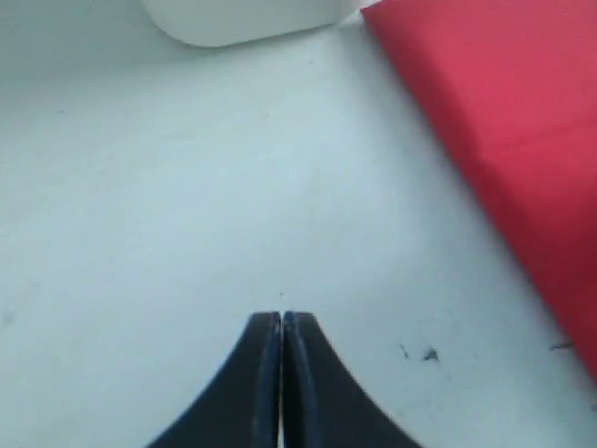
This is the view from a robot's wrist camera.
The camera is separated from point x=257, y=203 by 32.6 centimeters.
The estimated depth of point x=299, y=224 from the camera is 32.2 centimeters.
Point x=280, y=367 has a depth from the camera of 9.9 centimeters.
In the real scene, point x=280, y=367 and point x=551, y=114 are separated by 29.7 centimeters, point to point.
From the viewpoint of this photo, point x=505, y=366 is 29.6 centimeters away.
